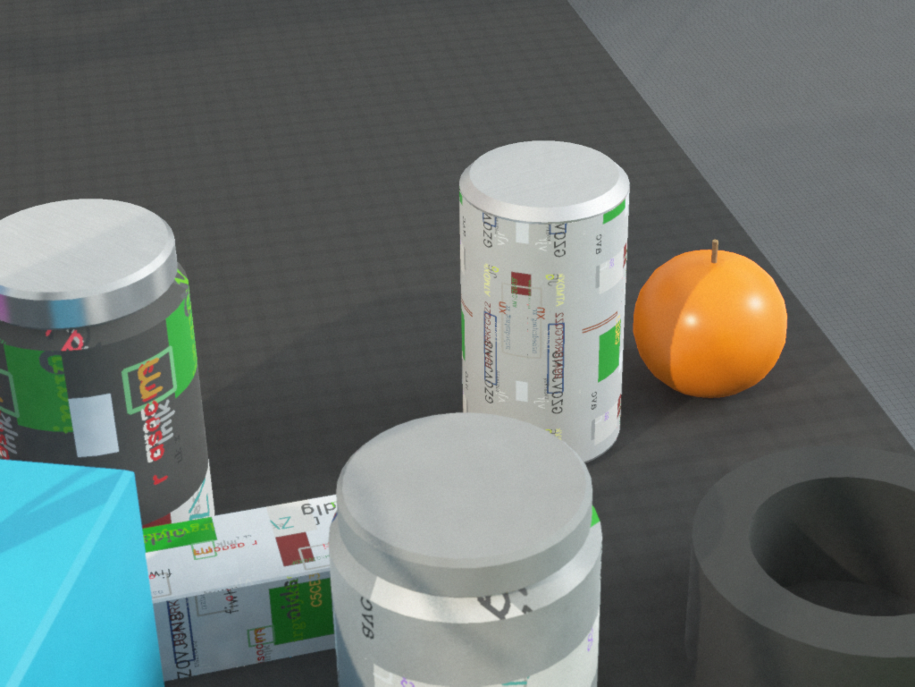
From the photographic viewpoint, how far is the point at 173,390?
619 millimetres

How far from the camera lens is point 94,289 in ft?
1.914

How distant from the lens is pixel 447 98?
1031mm

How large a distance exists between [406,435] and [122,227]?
137mm

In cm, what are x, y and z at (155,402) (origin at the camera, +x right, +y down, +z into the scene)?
(-10.7, 2.1, 61.3)

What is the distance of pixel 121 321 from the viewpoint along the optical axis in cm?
59.5

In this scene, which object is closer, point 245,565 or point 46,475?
point 46,475

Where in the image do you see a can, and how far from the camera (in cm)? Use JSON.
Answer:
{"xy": [545, 289], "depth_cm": 66.1}

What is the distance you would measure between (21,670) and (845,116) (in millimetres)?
2857

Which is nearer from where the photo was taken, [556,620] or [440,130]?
[556,620]

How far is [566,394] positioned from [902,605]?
5.93 inches

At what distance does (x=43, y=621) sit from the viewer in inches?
17.62

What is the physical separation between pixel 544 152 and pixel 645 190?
248mm

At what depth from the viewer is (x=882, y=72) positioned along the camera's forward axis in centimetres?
329.3

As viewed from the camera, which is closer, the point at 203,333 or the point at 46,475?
the point at 46,475

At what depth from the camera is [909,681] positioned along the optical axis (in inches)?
21.65

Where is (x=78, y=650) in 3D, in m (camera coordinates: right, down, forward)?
(-0.103, 0.083, 0.470)

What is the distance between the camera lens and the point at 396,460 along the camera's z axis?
551 mm
